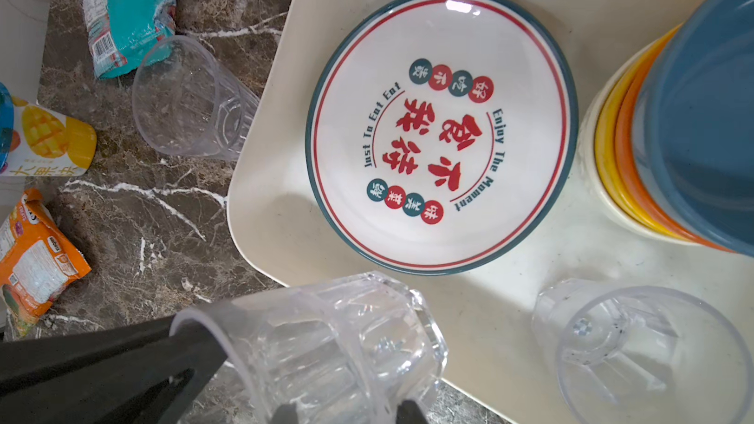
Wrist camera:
Moving the bowl at column 714, row 119 away from the photo's centre by pushing: which side is the pusher on, right or left?
(A) left
(B) right
(A)
Suppose a sheet of paper hides the photo's left half. Would most of the bowl at column 714, row 119 be hidden?
(A) no
(B) yes
(A)
